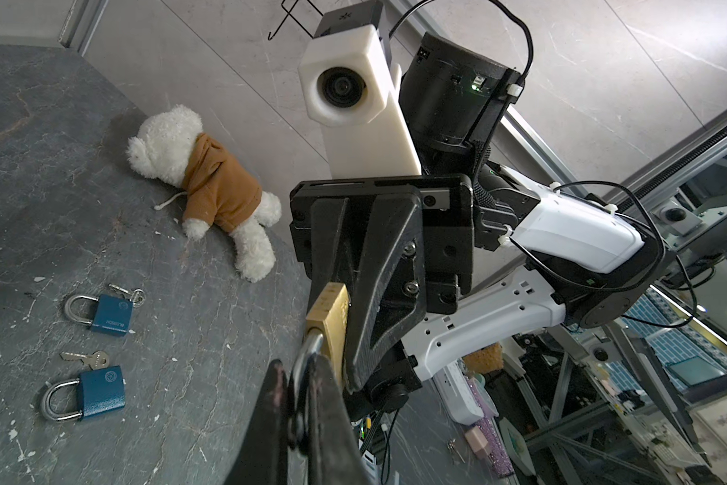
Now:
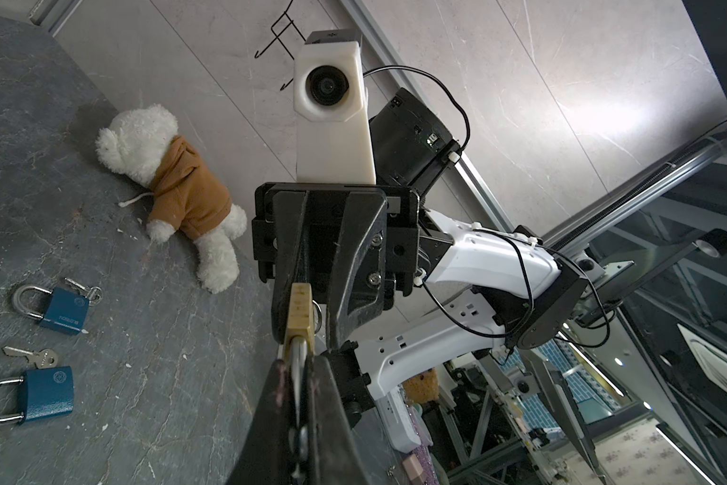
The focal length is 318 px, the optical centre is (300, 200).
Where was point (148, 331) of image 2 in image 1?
[191, 326]
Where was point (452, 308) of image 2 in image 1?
[504, 286]
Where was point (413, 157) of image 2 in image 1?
moved
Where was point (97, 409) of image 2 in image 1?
[148, 402]
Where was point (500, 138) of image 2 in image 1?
[554, 81]
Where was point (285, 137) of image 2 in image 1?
[310, 117]
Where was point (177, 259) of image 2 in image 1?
[215, 253]
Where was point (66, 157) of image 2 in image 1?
[102, 170]
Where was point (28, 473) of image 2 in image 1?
[92, 462]
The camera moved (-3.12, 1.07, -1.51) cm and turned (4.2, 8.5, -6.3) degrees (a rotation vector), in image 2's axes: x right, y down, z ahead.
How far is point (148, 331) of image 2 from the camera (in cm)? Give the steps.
Same point in image 1: (191, 326)
Lens distortion: small, but non-square pixels can throw off triangulation
Estimated depth: about 39.0 cm
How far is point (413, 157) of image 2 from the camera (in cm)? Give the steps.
Same point in image 1: it moved, so can't triangulate
Estimated depth: about 24.6 cm
